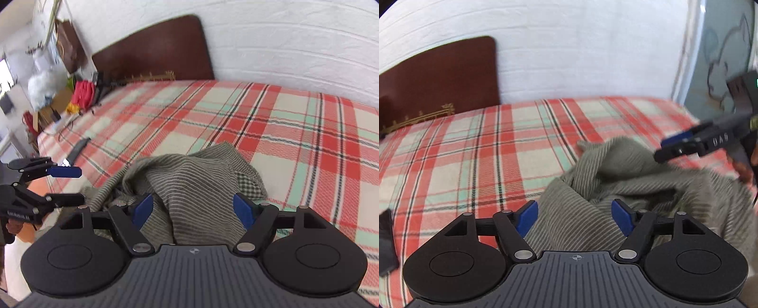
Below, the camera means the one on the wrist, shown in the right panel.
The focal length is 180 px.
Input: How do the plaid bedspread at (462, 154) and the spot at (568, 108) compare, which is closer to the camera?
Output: The plaid bedspread at (462, 154).
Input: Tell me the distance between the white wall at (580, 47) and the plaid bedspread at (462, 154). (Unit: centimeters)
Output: About 49.1 cm.
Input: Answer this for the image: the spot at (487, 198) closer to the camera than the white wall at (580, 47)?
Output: Yes.
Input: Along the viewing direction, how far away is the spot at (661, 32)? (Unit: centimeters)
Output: About 53.1 cm.
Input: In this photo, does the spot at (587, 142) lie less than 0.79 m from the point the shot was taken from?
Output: Yes.
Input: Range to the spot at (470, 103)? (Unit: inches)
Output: About 19.6 in.
